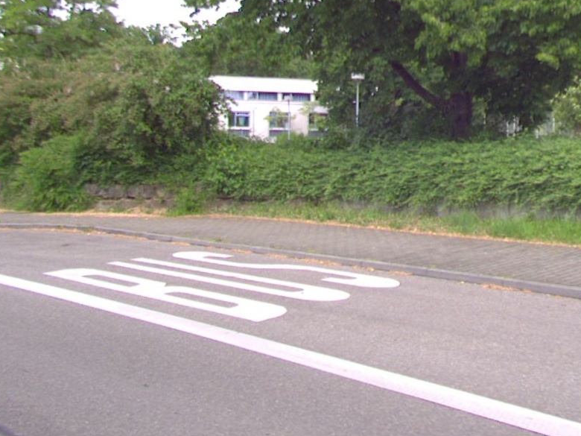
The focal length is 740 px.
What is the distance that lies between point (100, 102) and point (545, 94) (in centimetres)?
922

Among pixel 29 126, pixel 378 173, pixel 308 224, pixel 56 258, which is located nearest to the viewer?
pixel 56 258

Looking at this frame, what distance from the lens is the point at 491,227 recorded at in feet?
35.7

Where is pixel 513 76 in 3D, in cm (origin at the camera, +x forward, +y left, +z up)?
(1463, -457, 280)

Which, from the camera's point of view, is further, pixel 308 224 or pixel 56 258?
pixel 308 224

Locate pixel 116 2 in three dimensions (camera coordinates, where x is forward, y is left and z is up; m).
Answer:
(58.71, 13.20, 16.14)

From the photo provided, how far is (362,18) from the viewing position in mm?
15006

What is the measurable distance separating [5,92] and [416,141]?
30.2 ft

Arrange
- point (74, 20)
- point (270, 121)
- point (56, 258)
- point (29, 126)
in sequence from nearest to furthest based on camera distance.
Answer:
point (56, 258) → point (29, 126) → point (74, 20) → point (270, 121)

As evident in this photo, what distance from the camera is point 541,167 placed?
442 inches

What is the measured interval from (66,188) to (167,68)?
10.4ft

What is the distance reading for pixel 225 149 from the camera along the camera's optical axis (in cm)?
1537

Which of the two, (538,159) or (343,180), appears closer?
(538,159)

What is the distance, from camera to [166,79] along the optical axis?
616 inches

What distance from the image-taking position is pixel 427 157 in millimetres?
13559

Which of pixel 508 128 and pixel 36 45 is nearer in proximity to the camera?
pixel 508 128

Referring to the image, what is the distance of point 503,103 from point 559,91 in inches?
44.8

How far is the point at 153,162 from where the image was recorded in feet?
52.8

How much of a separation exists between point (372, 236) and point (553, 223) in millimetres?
2684

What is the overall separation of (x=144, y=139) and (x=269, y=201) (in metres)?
3.16

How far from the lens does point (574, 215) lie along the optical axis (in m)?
10.6

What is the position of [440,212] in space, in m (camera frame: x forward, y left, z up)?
(12.80, -2.62, 0.08)

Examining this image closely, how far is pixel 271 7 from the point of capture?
17287mm
